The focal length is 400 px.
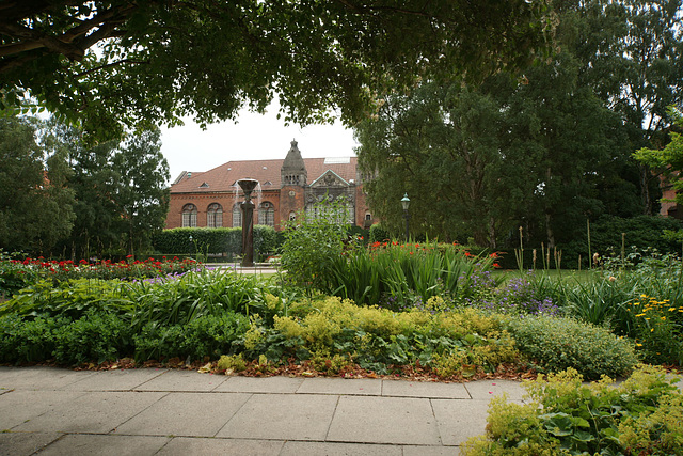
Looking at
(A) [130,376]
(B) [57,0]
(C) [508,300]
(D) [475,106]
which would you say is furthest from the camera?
(D) [475,106]

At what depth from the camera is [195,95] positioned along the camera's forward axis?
16.6 feet

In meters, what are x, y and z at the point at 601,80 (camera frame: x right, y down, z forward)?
(12.91, -7.32, 19.97)

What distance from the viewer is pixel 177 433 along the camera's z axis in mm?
2467

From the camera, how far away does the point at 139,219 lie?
1146 inches

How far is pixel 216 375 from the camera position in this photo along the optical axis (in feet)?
12.0

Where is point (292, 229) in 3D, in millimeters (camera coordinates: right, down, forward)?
(-766, 17, 6336)

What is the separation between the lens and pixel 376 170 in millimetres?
22312

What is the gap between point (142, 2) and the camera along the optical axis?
94.7 inches

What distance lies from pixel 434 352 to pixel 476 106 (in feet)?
51.8

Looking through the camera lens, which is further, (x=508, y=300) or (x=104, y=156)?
(x=104, y=156)

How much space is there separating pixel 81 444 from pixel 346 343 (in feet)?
7.29

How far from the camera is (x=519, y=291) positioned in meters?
5.57

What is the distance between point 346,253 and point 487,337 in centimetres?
259

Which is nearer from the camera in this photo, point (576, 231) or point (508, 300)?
point (508, 300)

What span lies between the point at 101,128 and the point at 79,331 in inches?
101

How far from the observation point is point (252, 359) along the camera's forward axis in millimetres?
3924

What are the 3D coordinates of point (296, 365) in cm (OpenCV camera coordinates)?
(-43, 130, 378)

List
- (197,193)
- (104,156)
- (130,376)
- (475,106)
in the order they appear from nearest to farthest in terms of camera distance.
1. (130,376)
2. (475,106)
3. (104,156)
4. (197,193)

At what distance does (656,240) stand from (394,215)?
1184cm

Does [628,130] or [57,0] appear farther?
[628,130]

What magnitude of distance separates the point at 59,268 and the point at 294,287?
22.4ft

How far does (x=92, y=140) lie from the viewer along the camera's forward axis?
17.1 ft
